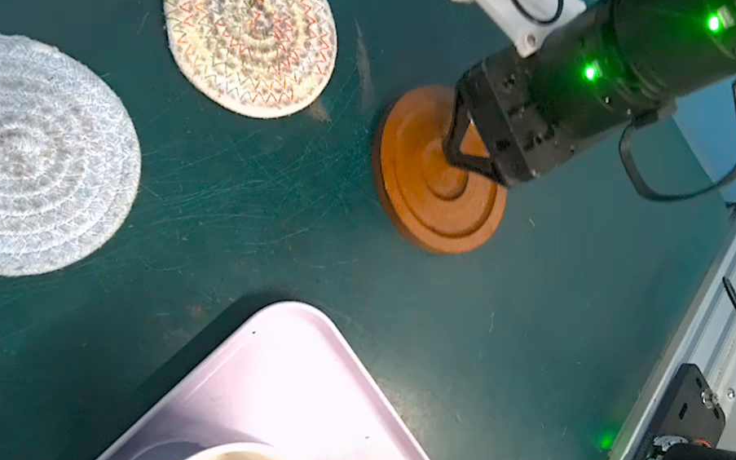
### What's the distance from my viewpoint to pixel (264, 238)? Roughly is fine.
Approximately 0.31 meters.

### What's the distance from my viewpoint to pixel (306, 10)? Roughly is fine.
Approximately 0.33 meters.

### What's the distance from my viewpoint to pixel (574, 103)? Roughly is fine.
Approximately 0.27 meters.

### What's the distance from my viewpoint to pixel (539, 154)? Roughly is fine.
Approximately 0.29 meters.

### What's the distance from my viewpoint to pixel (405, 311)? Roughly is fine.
Approximately 0.35 meters.

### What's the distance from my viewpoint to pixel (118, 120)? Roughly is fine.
Approximately 0.27 meters.

